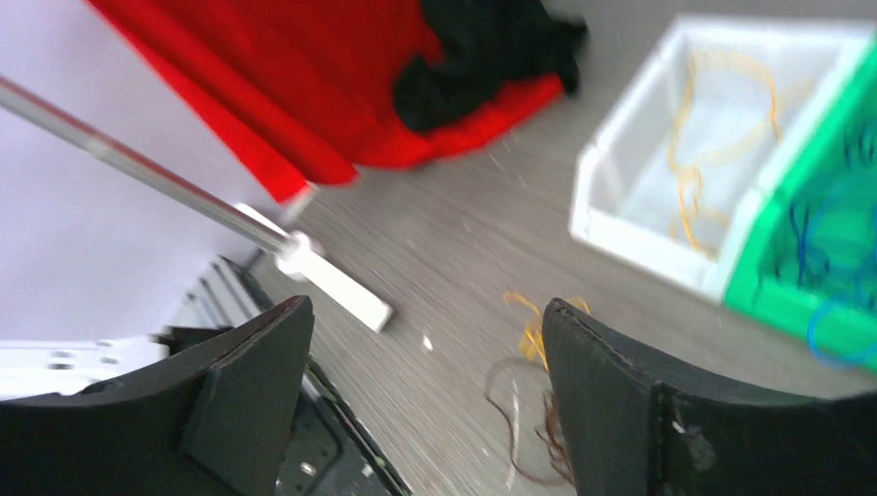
- How far do the arm's fingertips sit from the white bin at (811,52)?
- 324 millimeters.
- Work out how far the gripper fingertips are from the red garment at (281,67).
- 333 millimeters.
